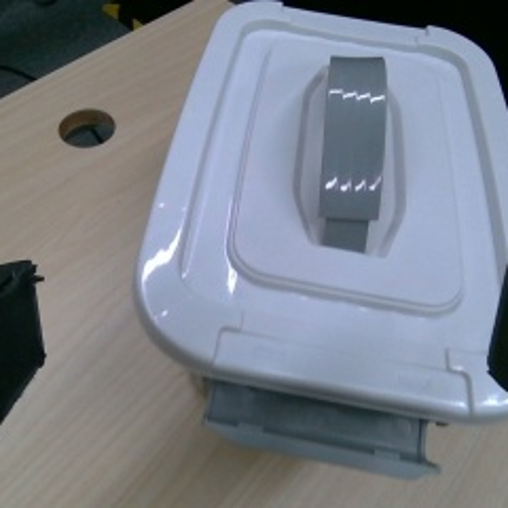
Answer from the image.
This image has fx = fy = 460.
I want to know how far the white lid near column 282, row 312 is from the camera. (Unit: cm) 17.8
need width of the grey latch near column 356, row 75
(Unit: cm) 2.4
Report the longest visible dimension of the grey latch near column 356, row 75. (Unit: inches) 3.2
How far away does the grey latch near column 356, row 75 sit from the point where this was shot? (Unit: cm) 19.4
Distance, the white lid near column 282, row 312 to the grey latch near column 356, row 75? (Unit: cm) 10.5
